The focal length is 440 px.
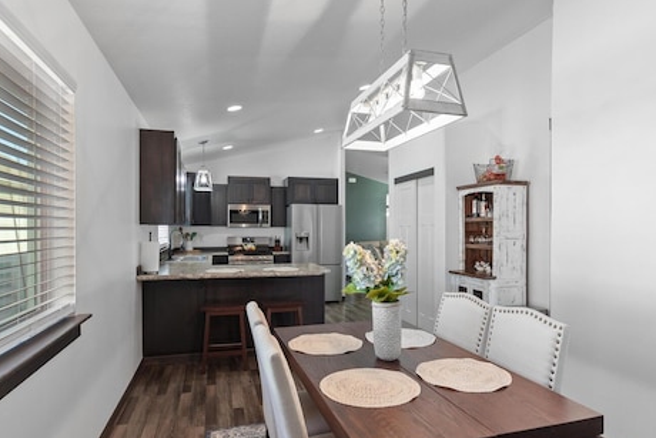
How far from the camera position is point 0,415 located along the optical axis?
1.46 metres

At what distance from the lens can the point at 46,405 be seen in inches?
72.9

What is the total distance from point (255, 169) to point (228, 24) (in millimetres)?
5669

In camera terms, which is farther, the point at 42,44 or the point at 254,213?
the point at 254,213

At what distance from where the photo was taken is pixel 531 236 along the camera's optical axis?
3.67m

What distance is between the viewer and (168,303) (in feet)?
14.5

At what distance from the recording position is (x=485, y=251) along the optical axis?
4072 mm

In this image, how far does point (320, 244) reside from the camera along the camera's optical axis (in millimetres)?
7801

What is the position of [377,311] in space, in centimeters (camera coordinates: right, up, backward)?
(22, -42, -197)

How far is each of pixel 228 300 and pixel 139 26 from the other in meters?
2.75

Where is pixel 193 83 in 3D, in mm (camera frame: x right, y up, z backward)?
(-1151, 1160, -3877)

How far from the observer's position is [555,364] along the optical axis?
1.76 meters

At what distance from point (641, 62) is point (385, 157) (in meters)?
6.78

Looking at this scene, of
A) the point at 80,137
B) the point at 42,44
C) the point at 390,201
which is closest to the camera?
the point at 42,44

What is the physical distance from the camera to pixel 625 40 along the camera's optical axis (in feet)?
7.77

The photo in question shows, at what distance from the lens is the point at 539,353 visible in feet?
6.07

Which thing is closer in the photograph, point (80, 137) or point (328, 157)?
point (80, 137)

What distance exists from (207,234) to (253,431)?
5.85 m

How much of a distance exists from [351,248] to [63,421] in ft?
5.05

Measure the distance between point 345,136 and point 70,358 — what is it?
1.88m

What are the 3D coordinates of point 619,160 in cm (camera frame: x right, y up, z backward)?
(161, 32, -240)

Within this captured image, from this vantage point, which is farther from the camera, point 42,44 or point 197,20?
point 197,20

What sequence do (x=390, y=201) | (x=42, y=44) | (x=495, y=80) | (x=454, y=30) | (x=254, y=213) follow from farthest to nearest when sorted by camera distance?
(x=254, y=213)
(x=390, y=201)
(x=495, y=80)
(x=454, y=30)
(x=42, y=44)
